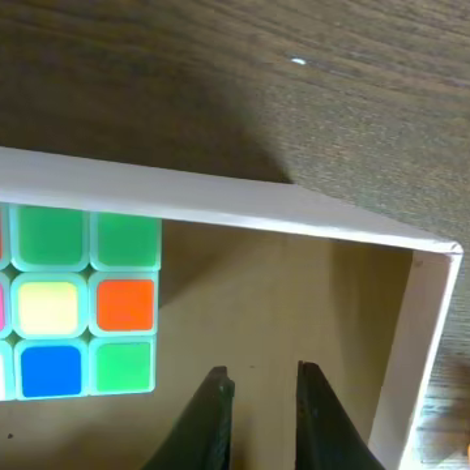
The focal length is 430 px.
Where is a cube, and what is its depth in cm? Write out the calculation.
Location: (48, 229)
Opposite edges: (11, 238), (88, 238)
Apparent span = 88 - 11 = 77 px
Actual span ≈ 1.9 cm
Distance from the camera = focal length · actual span / apparent span = 430 · 1.9 / 77 = 10.6 cm
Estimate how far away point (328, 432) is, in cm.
6.4
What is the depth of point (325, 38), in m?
0.172
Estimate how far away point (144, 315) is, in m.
0.120
